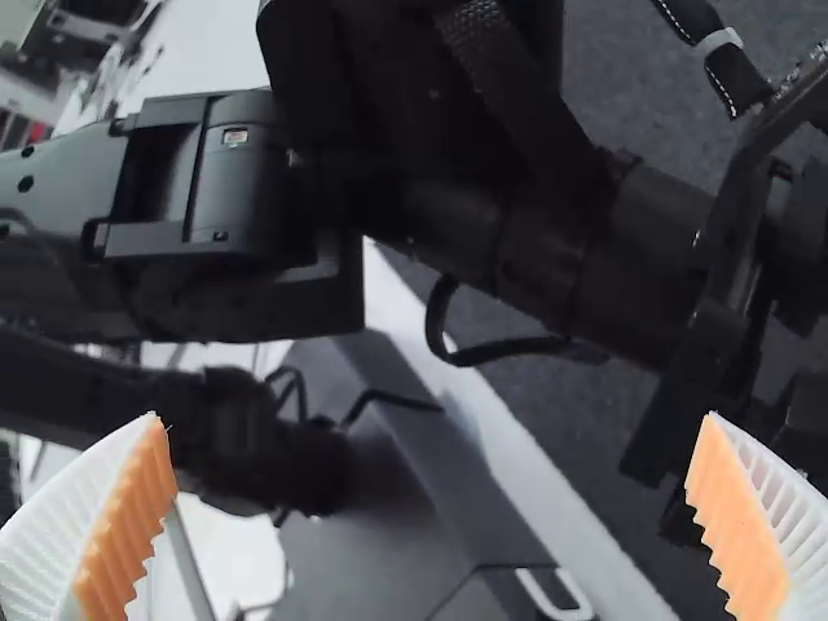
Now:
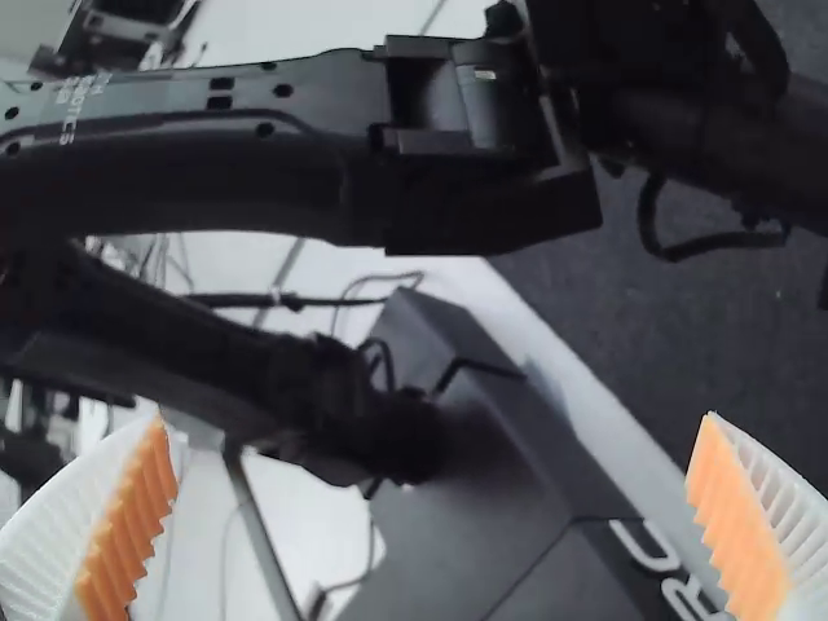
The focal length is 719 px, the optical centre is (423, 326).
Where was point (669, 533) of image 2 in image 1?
[583, 581]
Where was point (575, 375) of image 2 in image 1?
[492, 410]
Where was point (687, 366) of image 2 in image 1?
[607, 408]
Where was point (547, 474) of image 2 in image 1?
[453, 515]
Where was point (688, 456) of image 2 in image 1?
[605, 502]
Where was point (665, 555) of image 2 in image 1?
[577, 606]
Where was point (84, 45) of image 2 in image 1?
[47, 44]
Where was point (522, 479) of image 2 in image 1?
[426, 519]
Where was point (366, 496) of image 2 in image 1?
[276, 524]
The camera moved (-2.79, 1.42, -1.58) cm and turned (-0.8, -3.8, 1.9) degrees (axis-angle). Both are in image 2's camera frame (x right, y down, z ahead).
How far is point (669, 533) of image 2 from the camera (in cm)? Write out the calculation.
Same point in image 1: (583, 581)
Lens distortion: too large to triangulate
Estimated depth ≈ 41.3 cm
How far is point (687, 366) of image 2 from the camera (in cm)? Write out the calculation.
Same point in image 1: (607, 408)
Lens distortion: too large to triangulate
Estimated depth ≈ 42.9 cm
